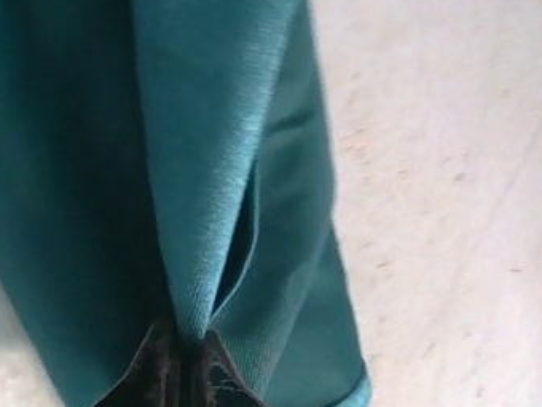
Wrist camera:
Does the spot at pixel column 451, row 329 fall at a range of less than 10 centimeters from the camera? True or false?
False.

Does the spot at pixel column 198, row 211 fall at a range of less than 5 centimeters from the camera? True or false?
False.

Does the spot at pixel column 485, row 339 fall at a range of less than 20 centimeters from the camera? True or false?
False.

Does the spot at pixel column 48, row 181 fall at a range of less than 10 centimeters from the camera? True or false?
False.

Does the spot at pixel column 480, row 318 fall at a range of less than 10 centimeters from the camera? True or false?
False.

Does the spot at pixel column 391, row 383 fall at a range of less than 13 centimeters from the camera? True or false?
False.

